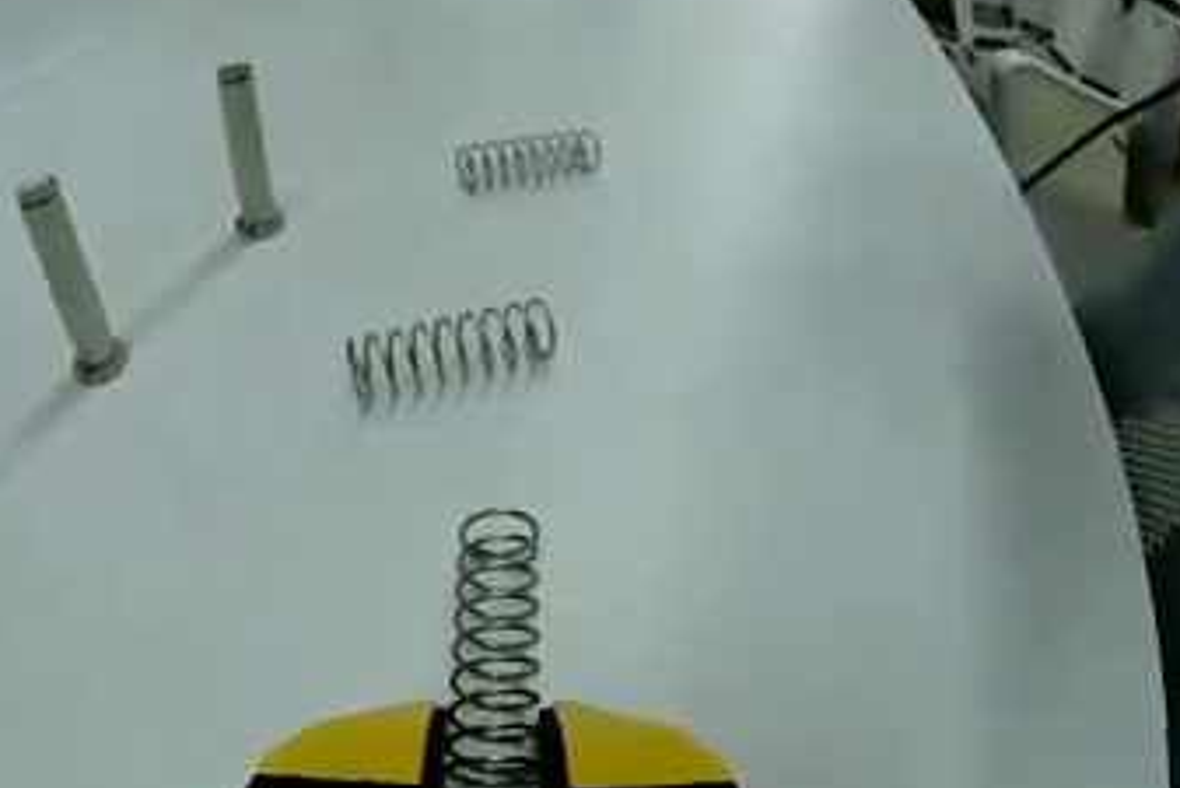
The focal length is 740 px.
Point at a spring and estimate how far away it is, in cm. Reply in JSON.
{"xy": [491, 754], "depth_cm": 11.5}
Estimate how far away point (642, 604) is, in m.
0.14
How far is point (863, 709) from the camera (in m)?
0.12
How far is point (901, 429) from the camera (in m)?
0.18
